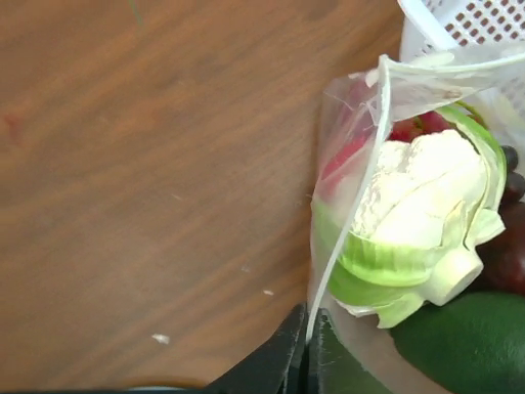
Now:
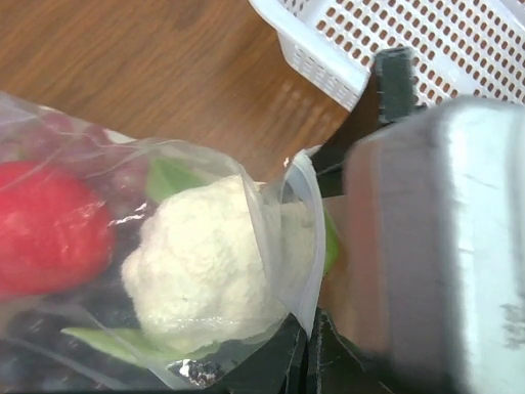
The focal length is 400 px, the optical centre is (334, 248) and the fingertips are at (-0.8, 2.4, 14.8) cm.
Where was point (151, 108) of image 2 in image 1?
[272, 86]
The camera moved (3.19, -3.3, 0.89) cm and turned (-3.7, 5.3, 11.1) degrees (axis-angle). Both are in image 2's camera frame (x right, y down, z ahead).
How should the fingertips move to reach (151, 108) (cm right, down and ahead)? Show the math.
Same point in image 1: (272, 86)
Lens distortion: small
Corrected for the turn = (272, 86) rotated by (3.7, -5.3, -11.1) degrees = (197, 71)
Disparity in x = 197 - 151 = 46 px
Pixels from centre = 197 - 334 = -137 px
Depth = (focal length * move right - pixels from centre * move ahead) / disparity = (400 * 3.19 - (-137) * 0.89) / 46 = (1276 - (-121.93)) / 46 = 1397.93 / 46 = 30.4 cm
Right of the camera: about -14.0 cm
Down from the camera: about -10.8 cm
From the fingertips = (right, down, depth) - fingertips = (-14.0, -10.8, 30.4) - (-0.8, 2.4, 14.8) = (-13.2, -13.2, 15.6) cm
Between the fingers? no
